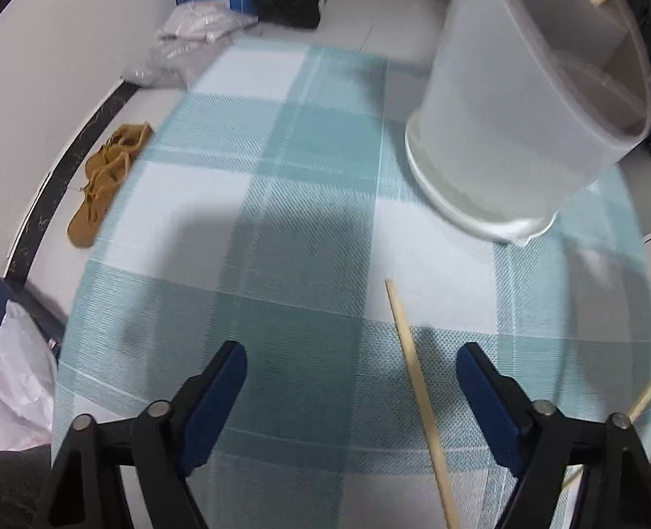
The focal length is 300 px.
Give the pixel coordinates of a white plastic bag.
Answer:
(8, 390)

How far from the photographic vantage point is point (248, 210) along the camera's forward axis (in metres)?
0.16

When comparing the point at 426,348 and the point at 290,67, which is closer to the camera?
the point at 426,348

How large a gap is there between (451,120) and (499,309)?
10.4 cm

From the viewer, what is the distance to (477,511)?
0.10 metres

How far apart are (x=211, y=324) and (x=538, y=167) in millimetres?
162

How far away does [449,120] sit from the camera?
0.392 ft

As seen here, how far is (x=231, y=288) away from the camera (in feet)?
0.46

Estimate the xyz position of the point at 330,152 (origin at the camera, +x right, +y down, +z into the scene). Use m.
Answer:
(0.003, -0.069, 0.178)

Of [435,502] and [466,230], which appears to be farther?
[466,230]

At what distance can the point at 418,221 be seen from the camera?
0.538 feet

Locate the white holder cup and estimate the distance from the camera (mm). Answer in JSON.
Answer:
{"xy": [527, 111], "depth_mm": 81}

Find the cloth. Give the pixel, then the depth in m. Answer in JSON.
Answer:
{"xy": [392, 408], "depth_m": 0.126}

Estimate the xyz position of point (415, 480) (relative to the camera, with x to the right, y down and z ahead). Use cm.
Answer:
(4.0, 10.2, 11.2)

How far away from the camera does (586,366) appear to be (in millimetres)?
135

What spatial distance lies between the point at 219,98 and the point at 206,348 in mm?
173

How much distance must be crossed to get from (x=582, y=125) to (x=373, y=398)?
143mm

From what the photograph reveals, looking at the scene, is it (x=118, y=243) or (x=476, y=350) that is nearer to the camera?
(x=476, y=350)

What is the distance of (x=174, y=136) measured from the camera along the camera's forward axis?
6.83 inches

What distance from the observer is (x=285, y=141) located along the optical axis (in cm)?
17.8
